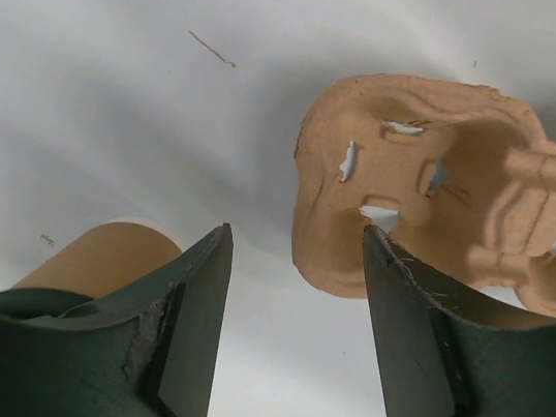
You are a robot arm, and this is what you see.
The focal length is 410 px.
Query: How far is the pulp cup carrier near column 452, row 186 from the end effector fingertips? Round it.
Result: ~9cm
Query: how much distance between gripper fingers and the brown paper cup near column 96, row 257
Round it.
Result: ~9cm
